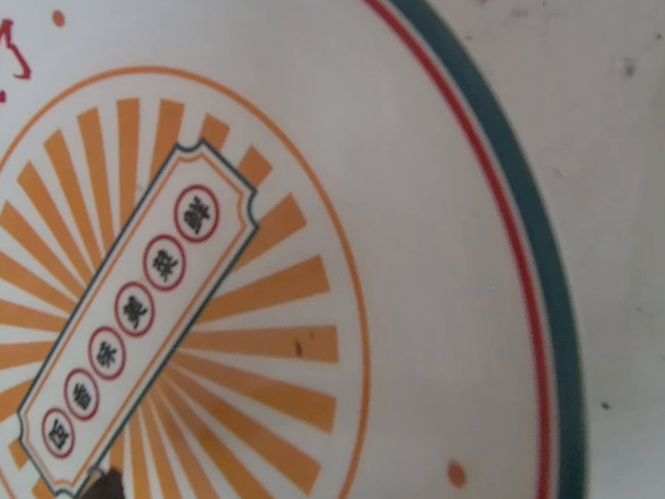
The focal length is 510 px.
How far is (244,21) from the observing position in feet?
0.358

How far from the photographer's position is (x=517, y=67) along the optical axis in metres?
0.111

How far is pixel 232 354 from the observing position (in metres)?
0.117

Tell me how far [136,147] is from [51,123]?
2.4 centimetres

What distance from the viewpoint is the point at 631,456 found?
0.112 metres

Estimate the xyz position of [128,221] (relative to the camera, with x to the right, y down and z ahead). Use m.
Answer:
(-0.049, -0.006, 0.121)

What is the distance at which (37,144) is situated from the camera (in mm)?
124

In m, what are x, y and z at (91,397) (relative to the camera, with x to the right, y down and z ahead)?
(-0.060, 0.034, 0.127)

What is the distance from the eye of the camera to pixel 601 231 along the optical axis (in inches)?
4.33

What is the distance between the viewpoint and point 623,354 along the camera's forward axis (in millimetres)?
111

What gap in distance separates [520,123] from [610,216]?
2.6 centimetres

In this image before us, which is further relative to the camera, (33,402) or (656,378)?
(33,402)

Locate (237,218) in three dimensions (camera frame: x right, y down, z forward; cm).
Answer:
(-2.2, -0.7, 11.5)

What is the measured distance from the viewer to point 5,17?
11.9cm

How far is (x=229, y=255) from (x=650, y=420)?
9.5 cm

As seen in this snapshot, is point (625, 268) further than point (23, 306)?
No

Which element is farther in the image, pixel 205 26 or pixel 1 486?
pixel 1 486

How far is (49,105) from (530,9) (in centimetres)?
11.5

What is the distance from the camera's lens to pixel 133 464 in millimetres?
125

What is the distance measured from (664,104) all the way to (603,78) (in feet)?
0.041

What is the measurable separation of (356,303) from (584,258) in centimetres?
4.9
